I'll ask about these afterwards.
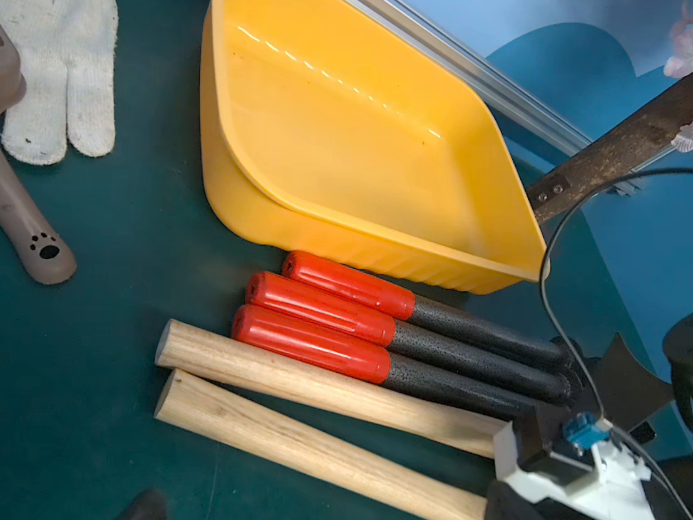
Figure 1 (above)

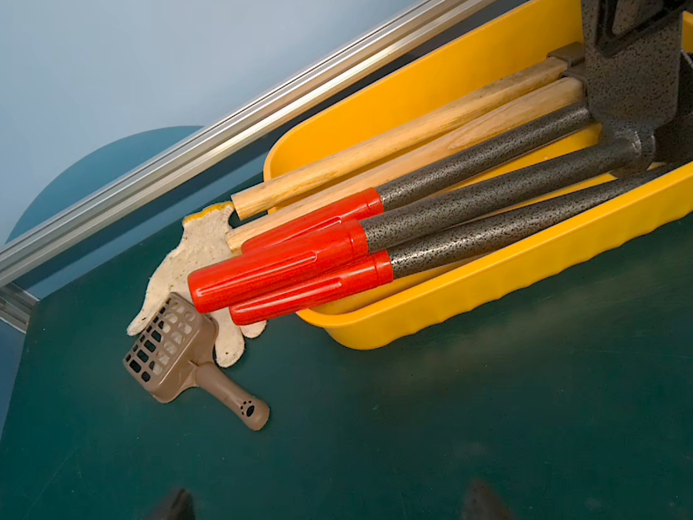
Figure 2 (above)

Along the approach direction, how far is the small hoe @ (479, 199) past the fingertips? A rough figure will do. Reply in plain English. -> The small hoe @ (479, 199) is 20 centimeters ahead.
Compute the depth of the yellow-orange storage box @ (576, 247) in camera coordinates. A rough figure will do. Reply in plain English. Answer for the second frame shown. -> Its depth is about 27 centimeters.
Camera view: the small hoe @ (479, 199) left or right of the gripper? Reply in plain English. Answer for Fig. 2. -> Should be right.
